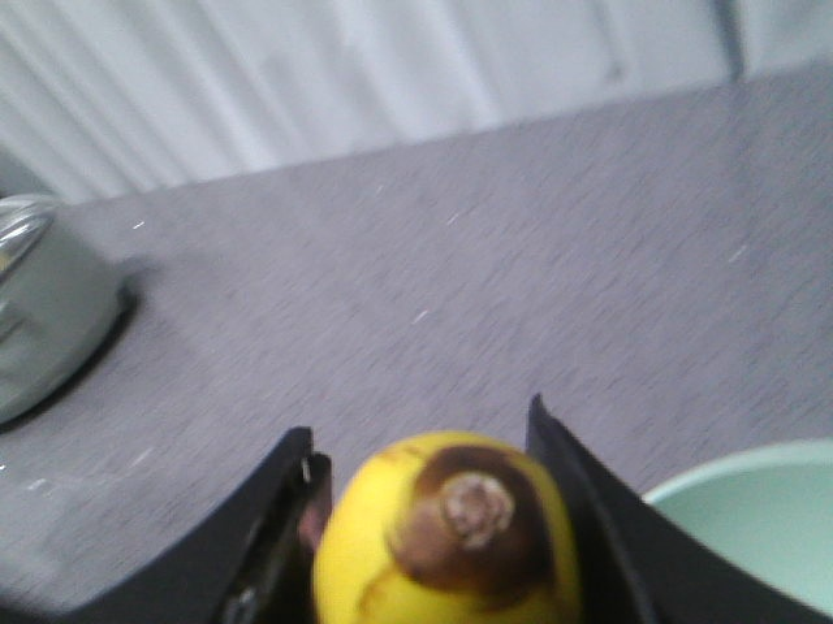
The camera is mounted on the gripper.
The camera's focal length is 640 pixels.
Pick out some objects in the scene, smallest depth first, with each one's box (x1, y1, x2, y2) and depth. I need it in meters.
- light green bowl: [644, 439, 833, 616]; 0.232 m
- gray metal pot: [0, 195, 121, 422]; 0.709 m

